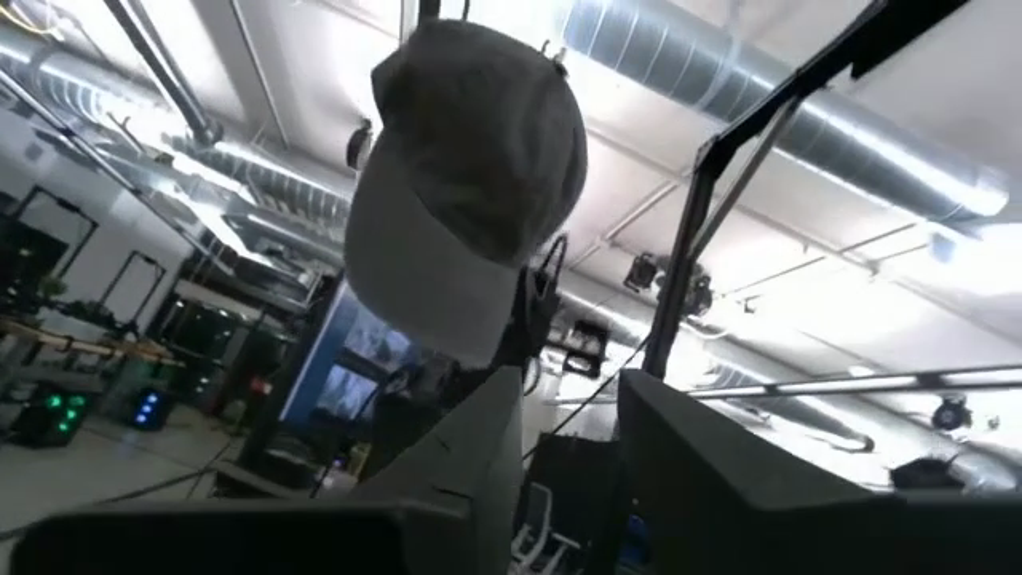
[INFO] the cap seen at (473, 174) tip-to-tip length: 20 cm
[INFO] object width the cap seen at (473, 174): 14 cm
